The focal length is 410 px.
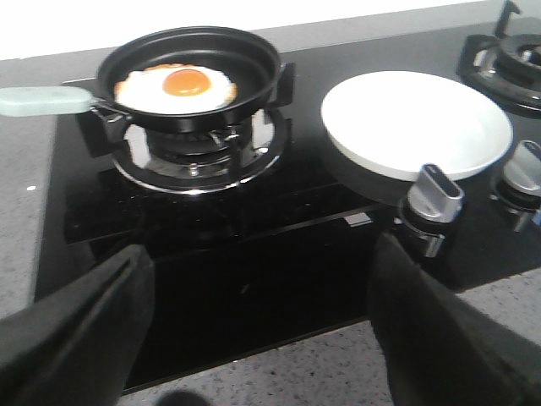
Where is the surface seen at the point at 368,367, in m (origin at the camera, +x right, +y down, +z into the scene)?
(0.061, 0.115, 0.263)

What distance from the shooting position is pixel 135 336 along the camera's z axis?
0.097 m

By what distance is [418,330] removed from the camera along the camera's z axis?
3.45 inches

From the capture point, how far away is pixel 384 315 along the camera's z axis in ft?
0.335

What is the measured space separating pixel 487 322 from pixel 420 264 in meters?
0.252

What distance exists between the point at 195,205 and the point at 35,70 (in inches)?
14.16

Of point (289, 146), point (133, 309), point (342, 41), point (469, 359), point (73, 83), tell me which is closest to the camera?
point (469, 359)

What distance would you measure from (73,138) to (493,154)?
1.366ft

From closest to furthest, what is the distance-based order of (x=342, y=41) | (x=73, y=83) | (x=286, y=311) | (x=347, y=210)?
(x=286, y=311), (x=347, y=210), (x=73, y=83), (x=342, y=41)

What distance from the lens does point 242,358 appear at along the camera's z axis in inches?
10.42

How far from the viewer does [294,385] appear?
255mm

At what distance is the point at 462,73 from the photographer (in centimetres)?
52.2

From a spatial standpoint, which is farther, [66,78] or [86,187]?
[66,78]

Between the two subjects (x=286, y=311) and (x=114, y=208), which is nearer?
(x=286, y=311)

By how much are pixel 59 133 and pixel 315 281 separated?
323 millimetres

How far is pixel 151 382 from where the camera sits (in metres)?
0.253

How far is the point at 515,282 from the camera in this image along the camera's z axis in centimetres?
30.5

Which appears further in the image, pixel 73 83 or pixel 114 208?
pixel 73 83

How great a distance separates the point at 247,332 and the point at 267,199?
0.415 ft

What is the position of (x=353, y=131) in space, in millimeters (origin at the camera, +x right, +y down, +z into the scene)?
(85, -54, 426)

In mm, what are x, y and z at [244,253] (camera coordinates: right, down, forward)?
(-21, 54, 324)

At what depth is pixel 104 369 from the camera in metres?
0.084

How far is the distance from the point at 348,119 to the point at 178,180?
0.190 metres
